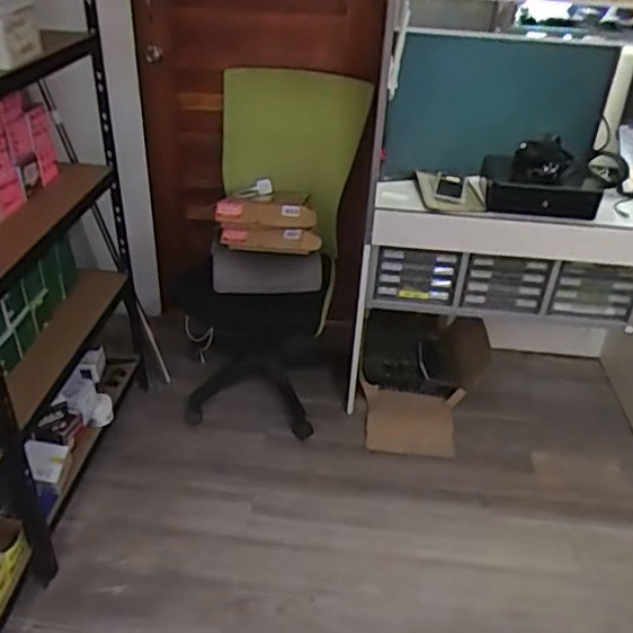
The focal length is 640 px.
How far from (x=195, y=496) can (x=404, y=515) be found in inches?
22.82

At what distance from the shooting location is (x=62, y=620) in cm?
142.8

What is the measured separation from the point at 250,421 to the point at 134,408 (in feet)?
1.133

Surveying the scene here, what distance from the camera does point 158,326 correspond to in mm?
2121

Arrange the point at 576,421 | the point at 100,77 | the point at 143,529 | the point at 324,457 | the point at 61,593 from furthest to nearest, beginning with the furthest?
the point at 576,421 > the point at 324,457 > the point at 143,529 > the point at 61,593 > the point at 100,77

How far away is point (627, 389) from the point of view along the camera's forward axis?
208.3cm

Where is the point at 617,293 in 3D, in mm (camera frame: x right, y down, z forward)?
(903, -69, 1913)

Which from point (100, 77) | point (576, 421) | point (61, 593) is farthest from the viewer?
point (576, 421)

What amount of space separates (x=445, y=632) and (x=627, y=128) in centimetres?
147.4

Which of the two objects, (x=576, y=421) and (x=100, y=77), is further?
(x=576, y=421)

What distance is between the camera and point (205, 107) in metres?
1.734

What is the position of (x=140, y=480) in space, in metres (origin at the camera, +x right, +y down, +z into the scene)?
(-0.476, 0.443, 1.724)

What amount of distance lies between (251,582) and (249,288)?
2.507 feet

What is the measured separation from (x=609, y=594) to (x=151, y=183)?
66.16 inches

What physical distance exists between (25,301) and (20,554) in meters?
0.541

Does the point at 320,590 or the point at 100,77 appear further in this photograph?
the point at 320,590

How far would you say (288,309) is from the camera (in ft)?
5.911

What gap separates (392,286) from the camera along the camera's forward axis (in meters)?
1.951

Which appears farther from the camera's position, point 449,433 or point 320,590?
point 449,433

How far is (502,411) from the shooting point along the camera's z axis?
82.42 inches

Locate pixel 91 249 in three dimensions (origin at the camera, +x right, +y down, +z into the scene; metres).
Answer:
(-0.591, -0.176, 1.679)

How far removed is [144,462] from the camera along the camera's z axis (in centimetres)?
176.4

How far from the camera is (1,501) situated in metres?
1.346
